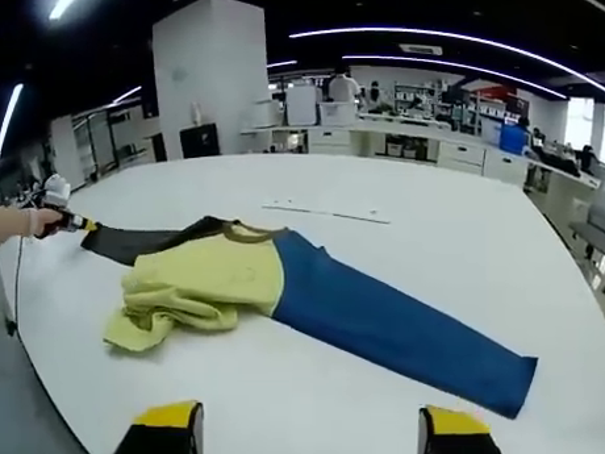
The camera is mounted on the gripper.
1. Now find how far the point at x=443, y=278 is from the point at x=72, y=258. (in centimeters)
Roughly 80.0 centimeters in a straight line.
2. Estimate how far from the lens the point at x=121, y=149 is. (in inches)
The depth is 204.6 inches.
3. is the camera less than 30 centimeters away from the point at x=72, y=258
No
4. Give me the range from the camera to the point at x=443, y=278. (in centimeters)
Depth: 36.5 centimeters.
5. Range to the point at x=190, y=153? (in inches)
I'd estimate 107.5 inches.
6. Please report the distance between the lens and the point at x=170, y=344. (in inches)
Looks like 11.1 inches.
